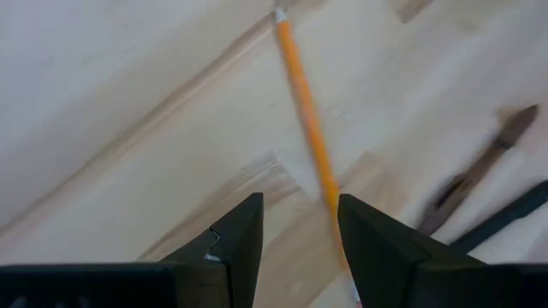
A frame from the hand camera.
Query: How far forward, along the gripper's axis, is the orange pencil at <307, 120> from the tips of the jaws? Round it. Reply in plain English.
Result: Moving straight along its axis, the tool tip reaches the level of the orange pencil at <307, 120> after 7 centimetres.
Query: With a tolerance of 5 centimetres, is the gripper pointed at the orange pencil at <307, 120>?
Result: yes
